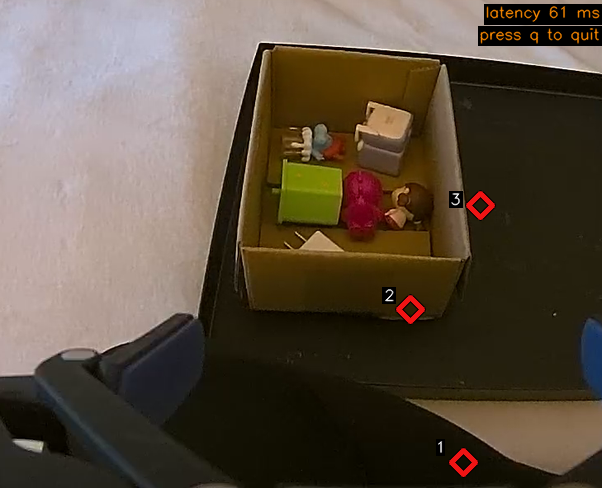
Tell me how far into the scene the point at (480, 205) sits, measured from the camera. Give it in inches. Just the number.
19.8
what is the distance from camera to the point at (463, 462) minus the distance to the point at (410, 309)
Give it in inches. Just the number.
-3.1
